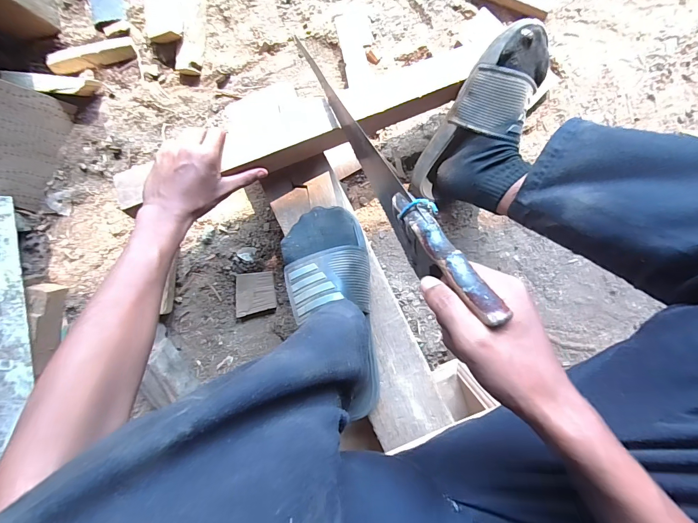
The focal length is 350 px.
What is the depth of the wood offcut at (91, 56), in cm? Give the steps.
Edges: (46, 65), (133, 45)
Real size ≈ 13.9 cm
Size in pixels = √((133 − 46)² + (65 − 45)²) = 89 px
Depth = focal length × real size / size in pixels = 350 × 13.9 / 89 = 54.7 cm
